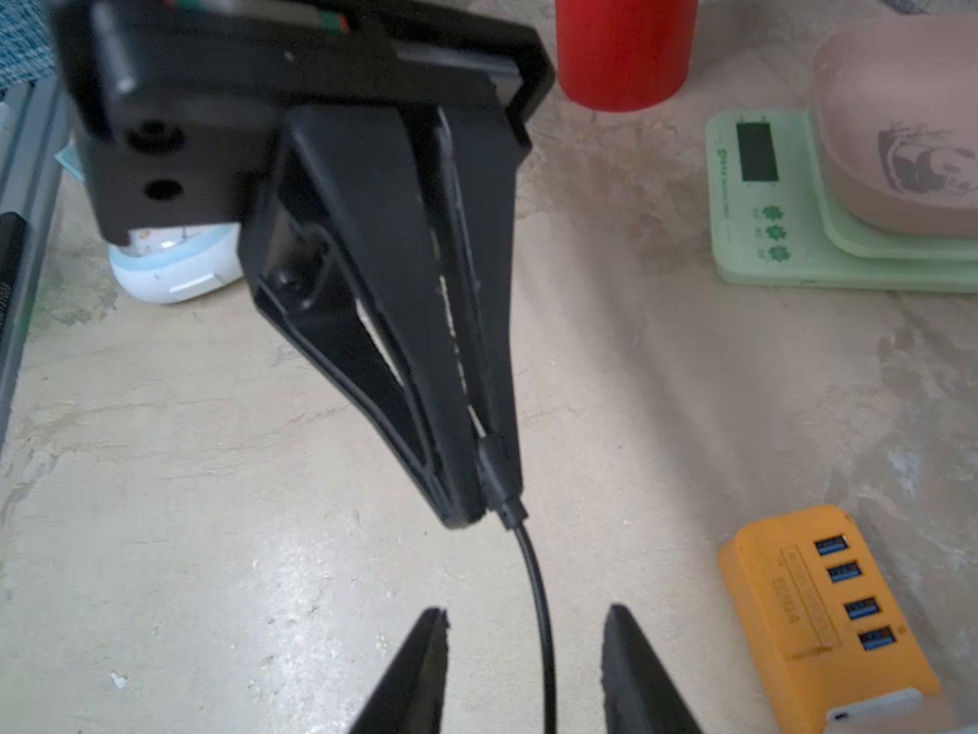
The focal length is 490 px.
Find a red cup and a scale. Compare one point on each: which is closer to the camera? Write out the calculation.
Red cup: at (626, 28), depth ≈ 33.8 cm
Scale: at (893, 268), depth ≈ 26.3 cm
Compare the depths: 26.3 < 33.8
Closer to the camera: scale
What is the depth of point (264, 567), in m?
0.248
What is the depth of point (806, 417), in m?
0.252
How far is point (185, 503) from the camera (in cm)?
27.0
